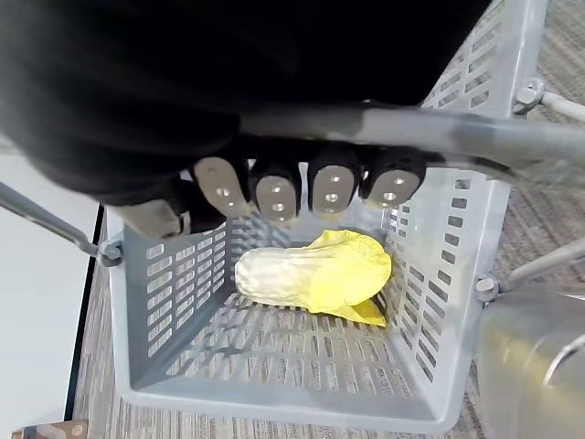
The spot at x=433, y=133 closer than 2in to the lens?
No
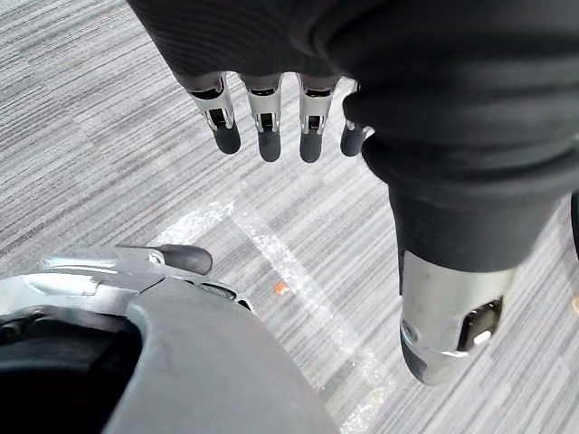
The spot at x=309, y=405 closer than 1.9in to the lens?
No
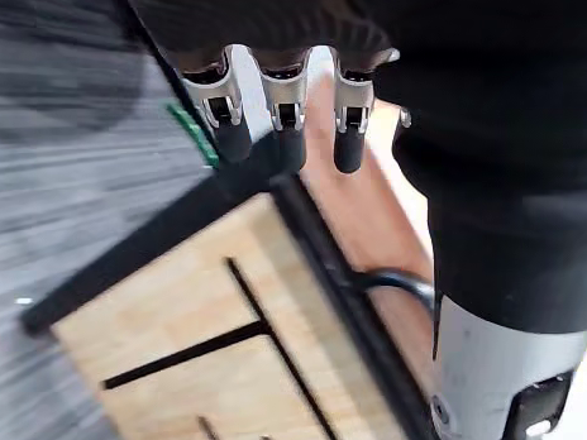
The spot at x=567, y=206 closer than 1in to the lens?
No
